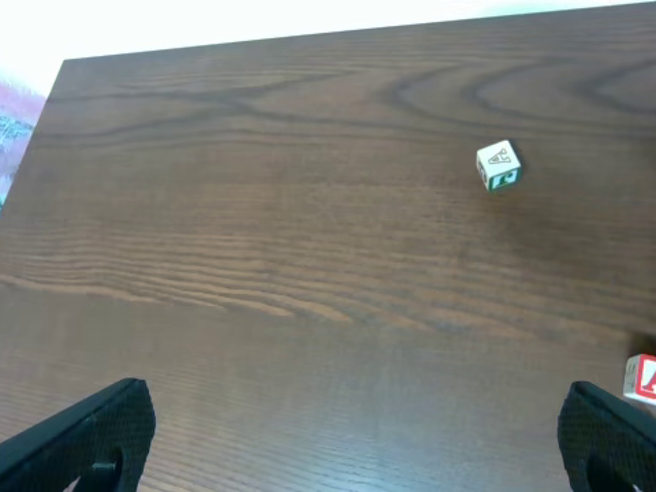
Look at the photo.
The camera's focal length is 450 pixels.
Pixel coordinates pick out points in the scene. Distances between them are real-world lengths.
A straight line from point 279,276 to point 398,383 would be 15.8 cm long.
The distance from the camera to point 131,316 minus the distance to point 398,383 comes out to 11.1 cm.
Along the camera's viewing axis, point 17,118 is 86.9 cm out.
Looking through the camera, point 513,193 is about 40.7 cm away.
The estimated depth of point 431,140 from the camera is 45.3 cm.
